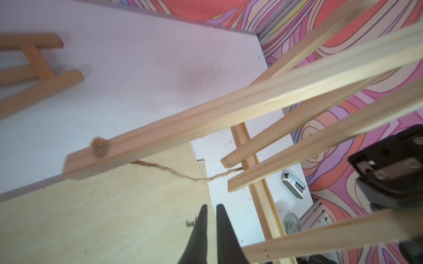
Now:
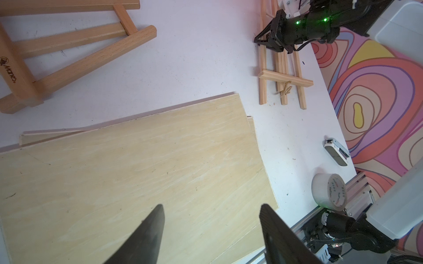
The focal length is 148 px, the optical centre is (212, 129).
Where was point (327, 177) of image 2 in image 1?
[283, 216]
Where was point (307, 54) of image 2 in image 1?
hidden
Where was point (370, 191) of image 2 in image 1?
[326, 219]
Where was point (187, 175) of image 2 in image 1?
[114, 248]
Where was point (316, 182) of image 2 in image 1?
hidden
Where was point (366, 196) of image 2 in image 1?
[322, 225]
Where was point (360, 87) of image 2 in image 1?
[313, 120]
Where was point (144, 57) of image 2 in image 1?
[68, 103]
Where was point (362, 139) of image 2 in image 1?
[317, 169]
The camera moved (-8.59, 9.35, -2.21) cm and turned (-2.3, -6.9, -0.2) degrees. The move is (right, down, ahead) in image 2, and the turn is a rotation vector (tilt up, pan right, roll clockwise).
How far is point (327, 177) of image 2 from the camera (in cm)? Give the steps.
Match in image 1: (283, 216)
Lens distortion: small, but non-square pixels can throw off triangulation
Depth ≈ 43.8 cm
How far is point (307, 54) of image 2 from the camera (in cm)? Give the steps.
Match in image 1: hidden, so can't triangulate
Depth ≈ 59.5 cm
